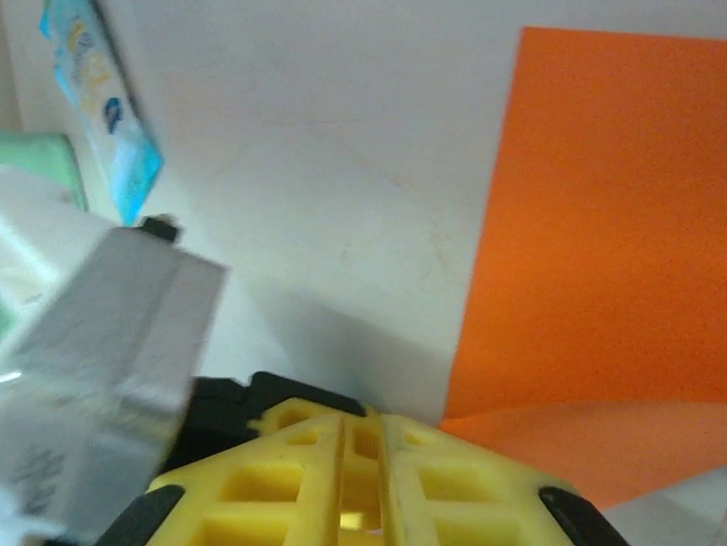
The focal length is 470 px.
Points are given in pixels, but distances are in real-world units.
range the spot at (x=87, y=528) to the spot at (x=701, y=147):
14cm
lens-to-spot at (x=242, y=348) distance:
23cm
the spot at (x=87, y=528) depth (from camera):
9cm
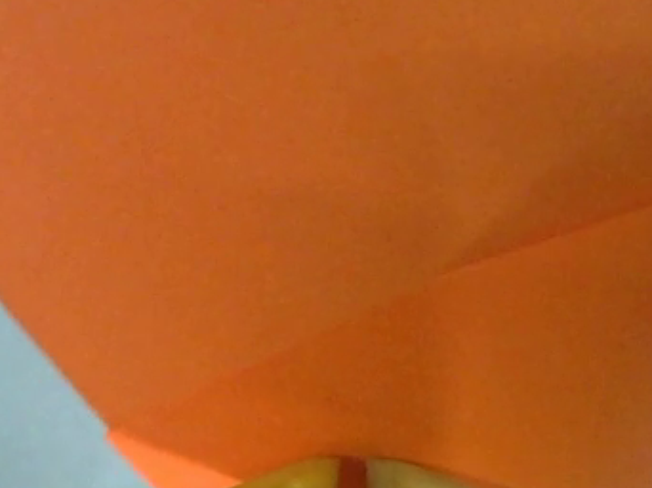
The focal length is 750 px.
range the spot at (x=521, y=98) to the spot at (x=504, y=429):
4cm
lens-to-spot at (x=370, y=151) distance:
8cm
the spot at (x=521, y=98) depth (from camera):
7cm
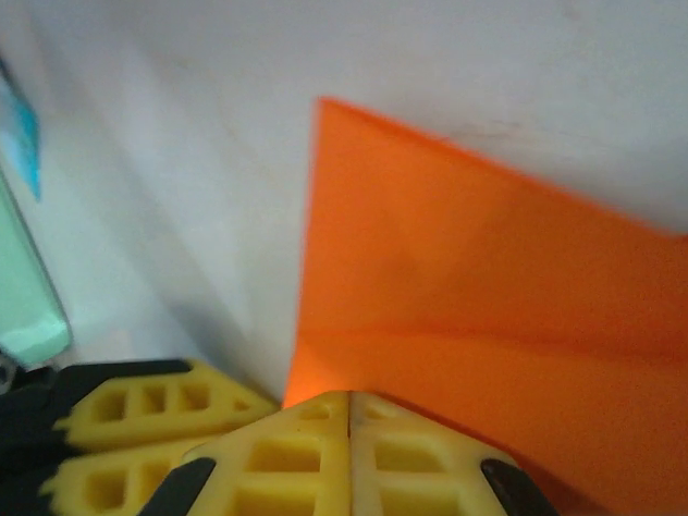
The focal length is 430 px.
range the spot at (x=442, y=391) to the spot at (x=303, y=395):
4cm
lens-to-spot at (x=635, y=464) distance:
6cm
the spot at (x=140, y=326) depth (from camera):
23cm
